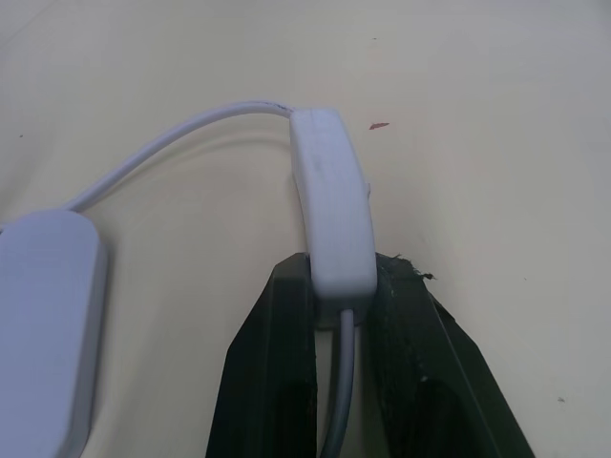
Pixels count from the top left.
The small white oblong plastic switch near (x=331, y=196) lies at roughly 87mm from the camera.
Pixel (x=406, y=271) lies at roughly 80mm from the camera.
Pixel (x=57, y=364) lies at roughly 89mm from the camera.
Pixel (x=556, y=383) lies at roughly 86mm from the camera.
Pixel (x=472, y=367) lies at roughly 63mm from the camera.
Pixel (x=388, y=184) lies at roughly 122mm from the camera.
